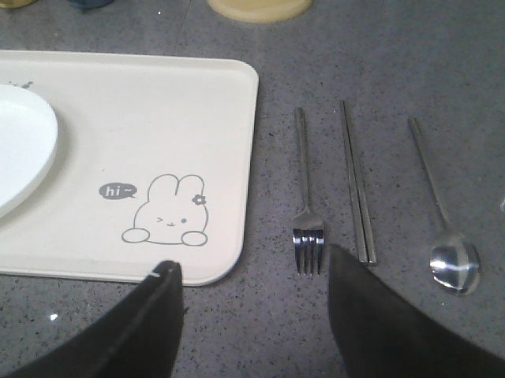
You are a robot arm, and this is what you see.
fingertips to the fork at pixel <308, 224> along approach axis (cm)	18.0
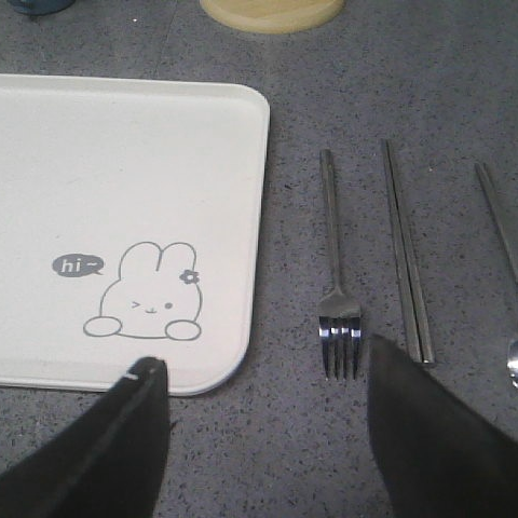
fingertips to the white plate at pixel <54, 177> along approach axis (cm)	27.7
